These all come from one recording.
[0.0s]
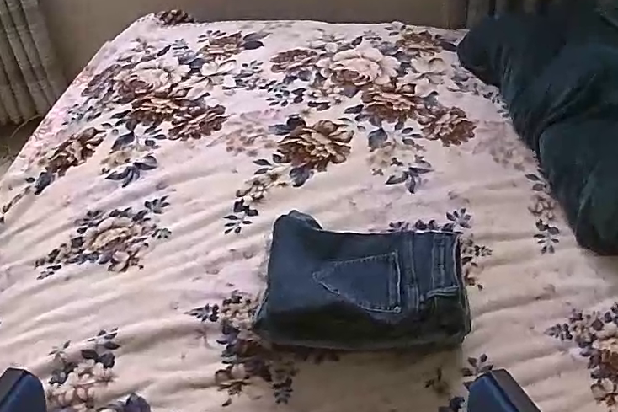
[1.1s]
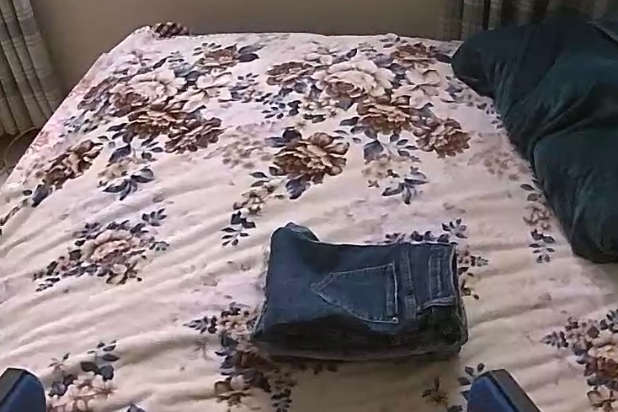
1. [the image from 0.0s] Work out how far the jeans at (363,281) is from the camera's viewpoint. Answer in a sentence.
The distance from the camera to the jeans at (363,281) is 70.9 cm.
